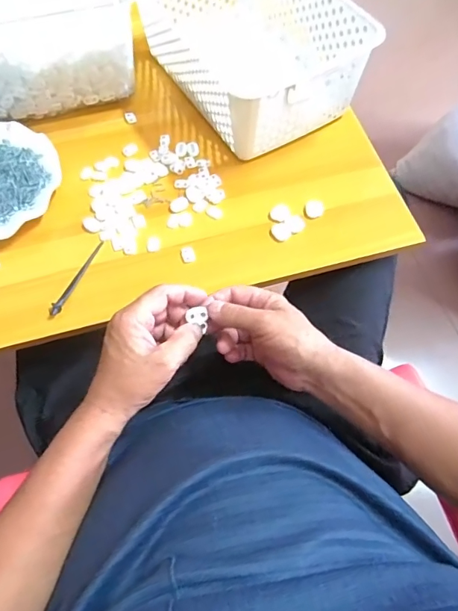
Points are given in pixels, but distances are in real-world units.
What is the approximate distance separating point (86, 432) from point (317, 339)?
0.211 meters

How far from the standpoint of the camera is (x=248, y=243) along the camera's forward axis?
0.518 metres

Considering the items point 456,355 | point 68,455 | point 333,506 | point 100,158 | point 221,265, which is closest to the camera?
point 333,506

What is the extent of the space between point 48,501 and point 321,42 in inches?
24.19

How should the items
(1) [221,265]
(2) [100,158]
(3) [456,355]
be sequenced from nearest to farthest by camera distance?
1. (1) [221,265]
2. (2) [100,158]
3. (3) [456,355]

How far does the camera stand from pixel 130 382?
1.203 ft

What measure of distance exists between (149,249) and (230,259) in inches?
3.72

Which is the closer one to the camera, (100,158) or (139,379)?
(139,379)

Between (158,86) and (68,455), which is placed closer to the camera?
(68,455)

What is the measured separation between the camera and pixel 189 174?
0.557m

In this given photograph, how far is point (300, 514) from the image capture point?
0.280 meters

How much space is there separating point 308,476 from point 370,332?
0.256m

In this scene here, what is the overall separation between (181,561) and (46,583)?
132mm

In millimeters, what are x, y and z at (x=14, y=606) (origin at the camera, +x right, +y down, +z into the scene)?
(-150, 211, 308)

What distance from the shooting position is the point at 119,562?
0.911ft

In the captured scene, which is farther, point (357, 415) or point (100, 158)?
point (100, 158)

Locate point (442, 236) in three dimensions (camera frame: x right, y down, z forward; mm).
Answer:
(507, -164, 1041)

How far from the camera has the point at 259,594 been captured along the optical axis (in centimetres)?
22.3

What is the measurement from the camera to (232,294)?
44.0 centimetres

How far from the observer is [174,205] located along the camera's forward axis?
21.00 inches

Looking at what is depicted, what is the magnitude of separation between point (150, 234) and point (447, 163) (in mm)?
868

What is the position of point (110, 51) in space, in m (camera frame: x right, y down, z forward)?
(-0.146, -0.313, 0.542)

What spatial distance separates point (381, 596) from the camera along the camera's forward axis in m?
0.223
